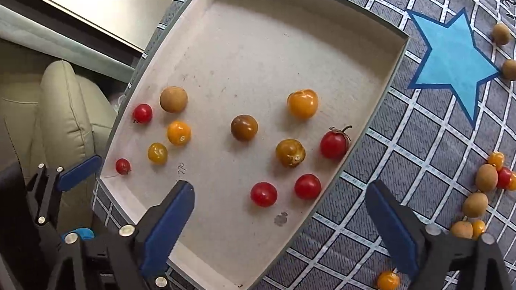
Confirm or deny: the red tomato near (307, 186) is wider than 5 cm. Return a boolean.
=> false
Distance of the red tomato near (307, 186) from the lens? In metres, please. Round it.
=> 0.17 m
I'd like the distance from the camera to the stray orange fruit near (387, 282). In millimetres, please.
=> 149 mm
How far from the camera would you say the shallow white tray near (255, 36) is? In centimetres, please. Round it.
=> 21 cm
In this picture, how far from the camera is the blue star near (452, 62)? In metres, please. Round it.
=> 0.17 m
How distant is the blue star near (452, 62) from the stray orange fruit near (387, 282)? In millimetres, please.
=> 222 mm
